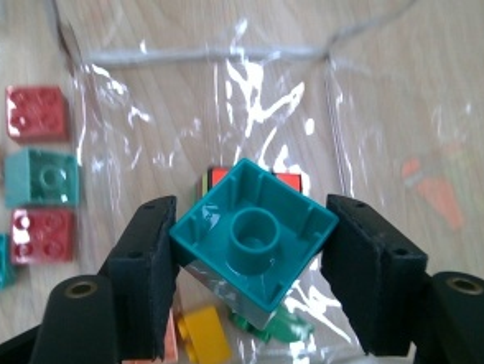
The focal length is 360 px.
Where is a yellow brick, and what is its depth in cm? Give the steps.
Location: (208, 335)
Opposite edges: (185, 345), (224, 332)
Apparent size = sqrt((224 - 185)^2 + (345 - 332)^2) = 41 px
Actual size ≈ 2.4 cm
Distance = focal length * actual size / apparent size = 360 * 2.4 / 41 = 21.1 cm
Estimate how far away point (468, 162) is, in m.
0.30
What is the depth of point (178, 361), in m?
0.23
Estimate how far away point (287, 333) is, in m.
0.22
